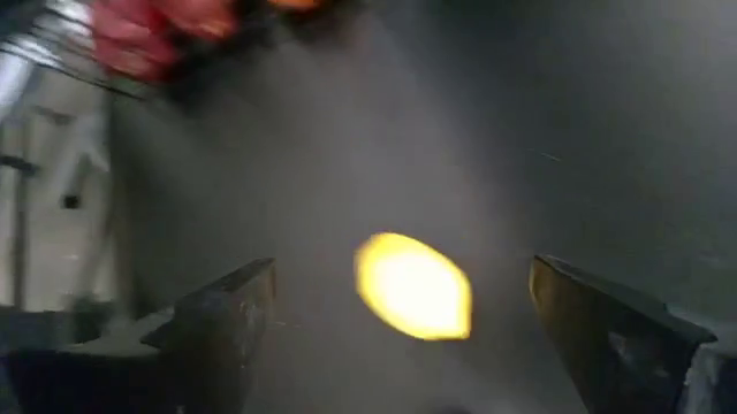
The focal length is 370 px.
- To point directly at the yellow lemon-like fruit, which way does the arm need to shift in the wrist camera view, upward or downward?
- Down
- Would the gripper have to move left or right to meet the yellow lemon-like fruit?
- Right
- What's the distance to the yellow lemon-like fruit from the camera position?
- 20.6 cm
